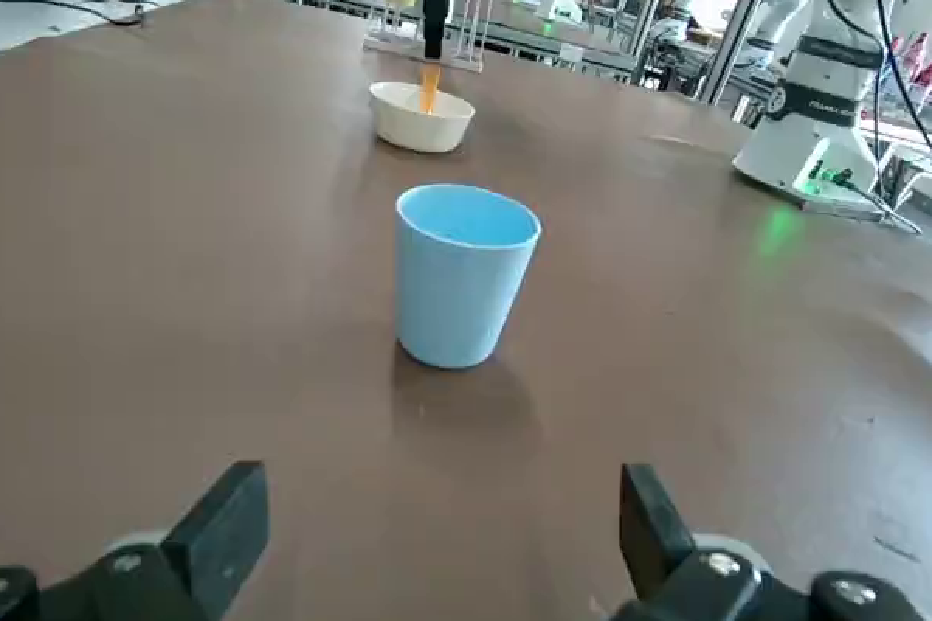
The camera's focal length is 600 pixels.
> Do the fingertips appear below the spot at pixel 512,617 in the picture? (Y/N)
N
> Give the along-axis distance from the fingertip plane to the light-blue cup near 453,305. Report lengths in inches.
6.0in
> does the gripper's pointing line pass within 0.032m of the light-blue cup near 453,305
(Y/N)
Y
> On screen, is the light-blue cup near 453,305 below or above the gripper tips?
above
